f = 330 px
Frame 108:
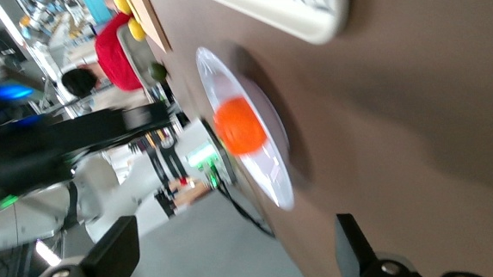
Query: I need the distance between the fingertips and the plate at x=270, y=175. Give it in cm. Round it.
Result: 28 centimetres
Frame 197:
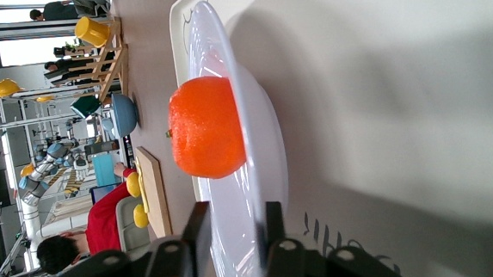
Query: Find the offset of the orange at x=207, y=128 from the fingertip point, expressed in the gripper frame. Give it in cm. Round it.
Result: 2 centimetres left, 4 centimetres up, 4 centimetres forward
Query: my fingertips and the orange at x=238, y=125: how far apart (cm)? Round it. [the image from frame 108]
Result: 21 centimetres
